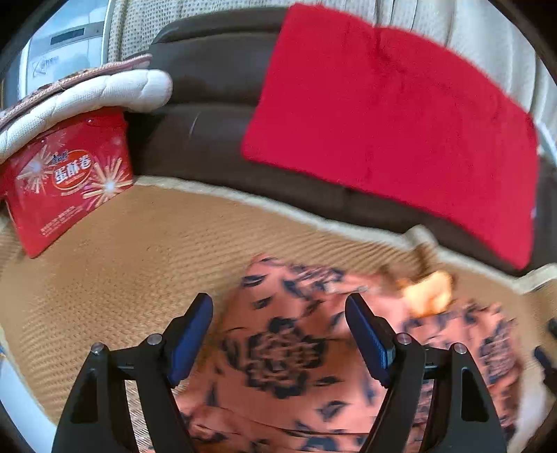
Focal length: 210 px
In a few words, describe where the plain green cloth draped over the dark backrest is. The cloth on the backrest is red, not green; it's at the upper right.
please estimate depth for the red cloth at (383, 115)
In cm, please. 33.1 centimetres.
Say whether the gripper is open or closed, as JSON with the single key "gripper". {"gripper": "open"}
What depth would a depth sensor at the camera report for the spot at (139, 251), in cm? 22.9 centimetres.
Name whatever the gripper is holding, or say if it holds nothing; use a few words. nothing clearly held
